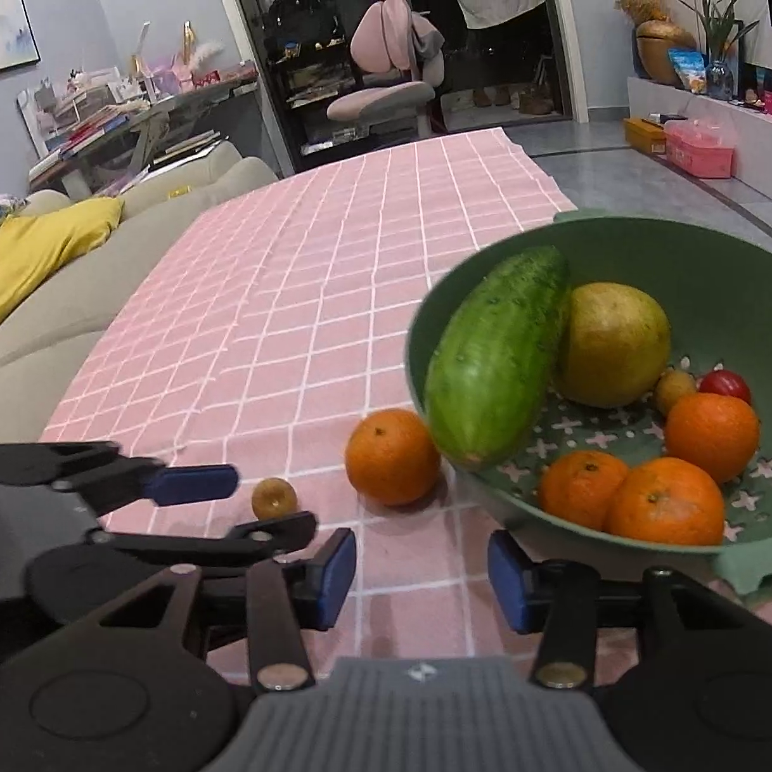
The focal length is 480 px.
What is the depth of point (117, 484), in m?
0.167
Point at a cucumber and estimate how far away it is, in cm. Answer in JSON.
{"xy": [492, 362], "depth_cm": 12.0}
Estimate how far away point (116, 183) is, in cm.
119.1
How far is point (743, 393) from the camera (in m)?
0.192
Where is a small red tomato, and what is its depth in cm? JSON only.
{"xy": [720, 381], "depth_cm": 19.8}
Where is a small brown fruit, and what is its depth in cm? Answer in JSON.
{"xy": [273, 499], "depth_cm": 22.5}
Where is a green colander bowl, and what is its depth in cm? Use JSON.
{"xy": [741, 310], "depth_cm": 19.4}
